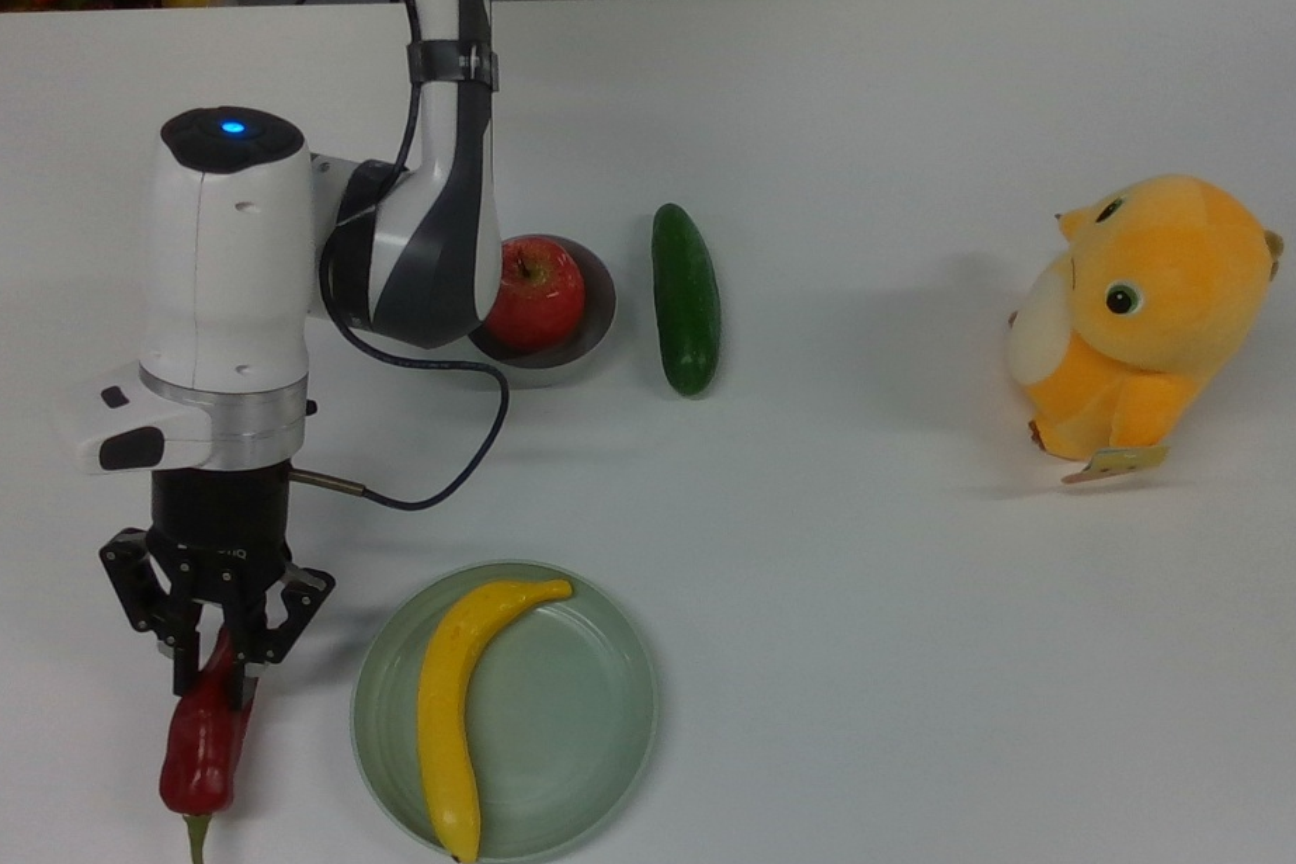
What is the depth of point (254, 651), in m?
0.764
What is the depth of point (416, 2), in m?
0.699
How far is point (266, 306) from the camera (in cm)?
64.4
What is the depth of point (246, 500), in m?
0.698
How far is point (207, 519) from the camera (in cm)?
69.5
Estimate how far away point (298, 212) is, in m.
0.639
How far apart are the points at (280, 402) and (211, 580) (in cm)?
13.6
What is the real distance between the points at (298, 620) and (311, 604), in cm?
1.5
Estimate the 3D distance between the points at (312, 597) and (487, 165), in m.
0.275
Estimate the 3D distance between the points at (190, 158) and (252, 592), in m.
0.261
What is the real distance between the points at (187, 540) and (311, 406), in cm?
10.3
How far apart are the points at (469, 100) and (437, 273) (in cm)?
9.9
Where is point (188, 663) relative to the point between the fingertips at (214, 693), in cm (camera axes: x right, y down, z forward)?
-1.2, -2.0, -1.0
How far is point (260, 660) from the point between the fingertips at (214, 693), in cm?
4.2
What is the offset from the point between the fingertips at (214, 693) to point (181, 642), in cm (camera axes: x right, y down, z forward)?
-1.2, -3.5, -2.2
